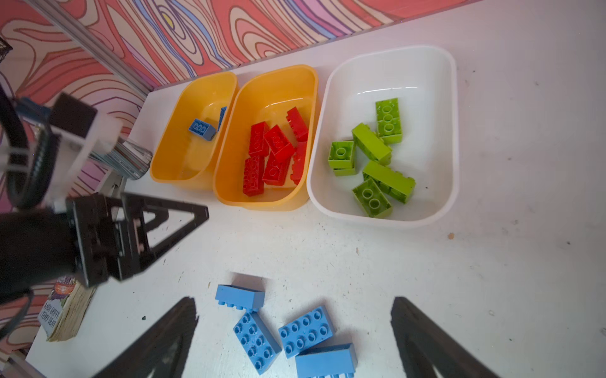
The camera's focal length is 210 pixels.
closest to lens, the blue brick at 310,329 or the red lego at 281,146: the blue brick
closest to lens, the yellow tray at 285,88 or the light-blue plastic brick at 232,295: the light-blue plastic brick
est. distance the yellow tray at 285,88 to the white container at 411,74: 0.216 m
the blue brick at 310,329 tip-to-tip length: 0.067 m
3D dist the blue brick at 310,329 to the red lego at 281,146: 0.239 m
